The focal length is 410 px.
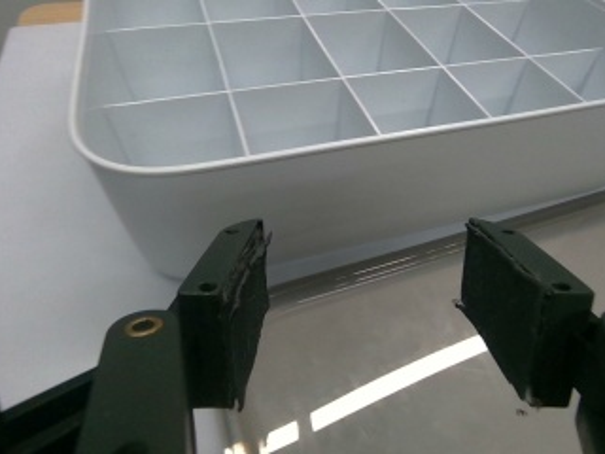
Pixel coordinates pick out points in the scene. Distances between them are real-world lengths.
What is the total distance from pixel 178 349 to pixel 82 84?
153 mm

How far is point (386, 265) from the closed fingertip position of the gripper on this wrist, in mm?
100

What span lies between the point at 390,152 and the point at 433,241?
0.078m

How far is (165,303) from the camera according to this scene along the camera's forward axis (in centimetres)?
19.4

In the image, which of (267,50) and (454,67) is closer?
(454,67)

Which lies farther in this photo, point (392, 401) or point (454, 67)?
point (454, 67)

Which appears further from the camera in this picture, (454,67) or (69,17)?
(69,17)

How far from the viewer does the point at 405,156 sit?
0.543 feet

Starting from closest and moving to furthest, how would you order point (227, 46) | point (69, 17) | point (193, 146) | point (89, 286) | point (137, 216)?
1. point (137, 216)
2. point (89, 286)
3. point (193, 146)
4. point (227, 46)
5. point (69, 17)

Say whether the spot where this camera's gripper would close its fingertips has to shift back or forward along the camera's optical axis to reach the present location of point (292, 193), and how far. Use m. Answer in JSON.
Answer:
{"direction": "forward", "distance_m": 0.052}

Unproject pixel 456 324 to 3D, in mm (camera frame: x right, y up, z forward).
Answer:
(72, -46, 188)

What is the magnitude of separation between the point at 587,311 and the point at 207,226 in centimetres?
13.3

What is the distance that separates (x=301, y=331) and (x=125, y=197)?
92mm

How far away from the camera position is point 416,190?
18.8 cm

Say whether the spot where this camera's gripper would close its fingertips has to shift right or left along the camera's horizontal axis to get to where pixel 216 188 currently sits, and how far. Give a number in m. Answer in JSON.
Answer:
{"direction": "left", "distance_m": 0.047}

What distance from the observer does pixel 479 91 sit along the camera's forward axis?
254 millimetres

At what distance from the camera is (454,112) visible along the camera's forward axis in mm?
229

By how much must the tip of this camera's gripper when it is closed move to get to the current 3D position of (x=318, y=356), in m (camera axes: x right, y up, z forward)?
(-0.009, -0.049, 0.065)

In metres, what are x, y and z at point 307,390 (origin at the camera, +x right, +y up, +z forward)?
(0.002, -0.067, 0.168)

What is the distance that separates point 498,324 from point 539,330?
1.4cm

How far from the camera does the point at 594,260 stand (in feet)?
0.700

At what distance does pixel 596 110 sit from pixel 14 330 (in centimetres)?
27.7

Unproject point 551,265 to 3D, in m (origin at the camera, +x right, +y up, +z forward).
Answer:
(0.048, -0.007, 0.076)

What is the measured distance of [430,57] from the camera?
24.3cm

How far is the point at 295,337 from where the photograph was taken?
18.3cm

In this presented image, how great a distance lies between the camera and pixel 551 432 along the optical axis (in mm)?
158

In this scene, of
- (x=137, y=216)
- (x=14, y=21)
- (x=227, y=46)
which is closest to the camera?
(x=137, y=216)
